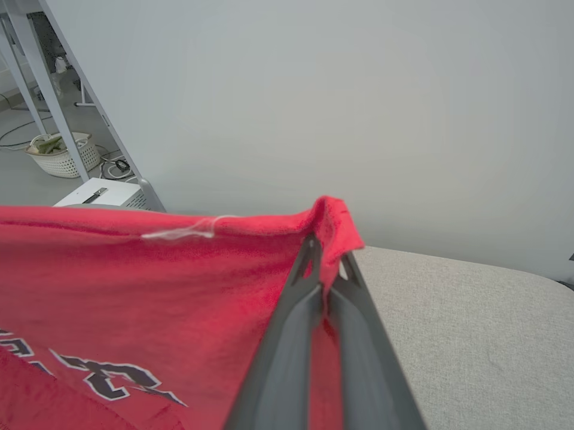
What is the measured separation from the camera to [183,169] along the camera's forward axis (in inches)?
33.49

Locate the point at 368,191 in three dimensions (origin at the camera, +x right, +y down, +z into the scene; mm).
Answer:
(176, -51, 614)

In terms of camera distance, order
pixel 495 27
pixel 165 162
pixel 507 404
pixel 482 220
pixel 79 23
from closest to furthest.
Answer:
pixel 507 404 < pixel 495 27 < pixel 482 220 < pixel 79 23 < pixel 165 162

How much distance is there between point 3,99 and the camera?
2.446 metres

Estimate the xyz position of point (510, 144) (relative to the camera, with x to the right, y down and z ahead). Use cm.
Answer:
(35.4, -11.3, 42.7)

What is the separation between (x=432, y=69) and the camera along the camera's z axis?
41.0cm

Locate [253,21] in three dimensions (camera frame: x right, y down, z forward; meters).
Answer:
(-0.055, -0.321, 0.484)

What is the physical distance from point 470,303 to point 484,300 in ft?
0.078

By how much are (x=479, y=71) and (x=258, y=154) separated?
45.8 cm

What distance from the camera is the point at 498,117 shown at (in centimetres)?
41.0

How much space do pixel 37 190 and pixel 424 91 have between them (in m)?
1.741

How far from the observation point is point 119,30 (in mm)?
617

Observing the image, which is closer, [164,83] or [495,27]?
[495,27]

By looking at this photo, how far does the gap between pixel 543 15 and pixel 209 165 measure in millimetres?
710

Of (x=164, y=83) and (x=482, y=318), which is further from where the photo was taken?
(x=164, y=83)

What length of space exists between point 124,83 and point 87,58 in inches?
4.18

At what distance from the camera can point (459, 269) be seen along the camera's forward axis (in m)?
0.443

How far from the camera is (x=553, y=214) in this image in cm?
46.6

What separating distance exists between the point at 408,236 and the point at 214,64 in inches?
21.40

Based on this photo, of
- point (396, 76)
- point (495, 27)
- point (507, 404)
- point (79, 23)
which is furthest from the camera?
point (79, 23)

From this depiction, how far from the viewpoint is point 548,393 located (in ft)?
0.965

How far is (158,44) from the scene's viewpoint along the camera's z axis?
0.601 m

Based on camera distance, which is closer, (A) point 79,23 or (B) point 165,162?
(A) point 79,23
